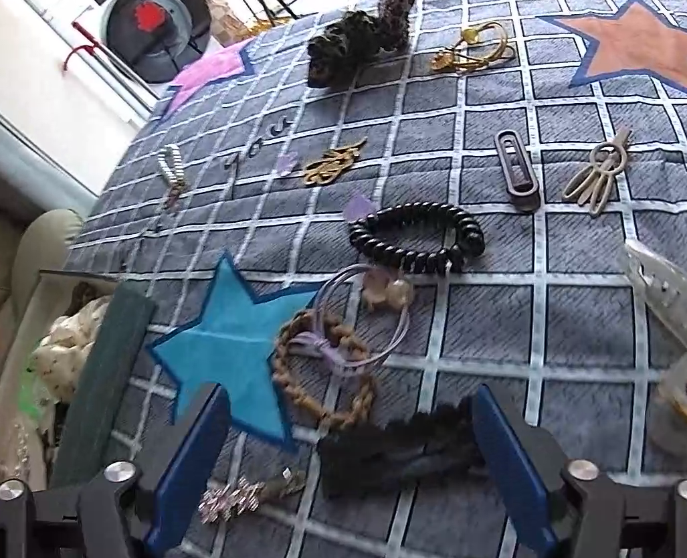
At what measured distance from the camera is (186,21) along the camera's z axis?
1466 millimetres

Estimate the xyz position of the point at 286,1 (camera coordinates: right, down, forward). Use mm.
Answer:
(-219, -1053, 1297)

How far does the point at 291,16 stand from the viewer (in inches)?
50.30

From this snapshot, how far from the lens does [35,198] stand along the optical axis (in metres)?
0.823

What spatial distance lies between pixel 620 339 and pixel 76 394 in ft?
0.952

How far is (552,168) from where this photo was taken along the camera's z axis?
18.0 centimetres

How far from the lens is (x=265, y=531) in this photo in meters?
0.158

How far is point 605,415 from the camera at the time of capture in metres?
0.122

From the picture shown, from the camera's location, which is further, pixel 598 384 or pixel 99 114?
pixel 99 114

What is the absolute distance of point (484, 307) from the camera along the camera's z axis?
0.165m

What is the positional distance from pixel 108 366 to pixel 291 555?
169mm

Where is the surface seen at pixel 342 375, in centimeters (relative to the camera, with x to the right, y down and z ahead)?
(-0.1, 4.3, 18.0)

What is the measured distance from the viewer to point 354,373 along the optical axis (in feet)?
0.576

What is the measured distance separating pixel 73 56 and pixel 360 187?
1.237 metres

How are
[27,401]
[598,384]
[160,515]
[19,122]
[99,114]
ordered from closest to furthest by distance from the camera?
1. [160,515]
2. [598,384]
3. [27,401]
4. [19,122]
5. [99,114]

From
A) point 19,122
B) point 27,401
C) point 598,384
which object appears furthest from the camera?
point 19,122

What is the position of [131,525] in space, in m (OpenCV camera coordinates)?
(-0.041, 0.047, 0.061)

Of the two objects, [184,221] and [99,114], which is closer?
[184,221]

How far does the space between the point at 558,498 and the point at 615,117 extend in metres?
0.204

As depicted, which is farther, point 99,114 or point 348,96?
point 99,114

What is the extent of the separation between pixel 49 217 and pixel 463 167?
0.784 metres

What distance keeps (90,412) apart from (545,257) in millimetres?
274

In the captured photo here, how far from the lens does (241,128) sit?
1.098 feet
